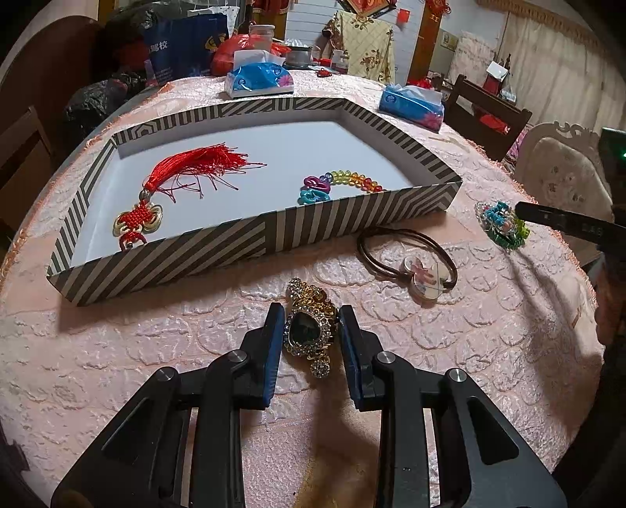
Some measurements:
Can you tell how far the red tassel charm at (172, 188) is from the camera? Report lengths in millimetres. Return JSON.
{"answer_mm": 185}
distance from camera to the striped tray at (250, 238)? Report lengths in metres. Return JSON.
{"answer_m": 0.130}
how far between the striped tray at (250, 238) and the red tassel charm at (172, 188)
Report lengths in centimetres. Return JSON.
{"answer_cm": 11.7}
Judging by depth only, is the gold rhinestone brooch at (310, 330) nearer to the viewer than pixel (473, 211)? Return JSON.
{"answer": true}
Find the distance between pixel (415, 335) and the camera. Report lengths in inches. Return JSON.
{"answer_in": 5.0}
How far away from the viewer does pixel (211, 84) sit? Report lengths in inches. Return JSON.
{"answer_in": 18.2}
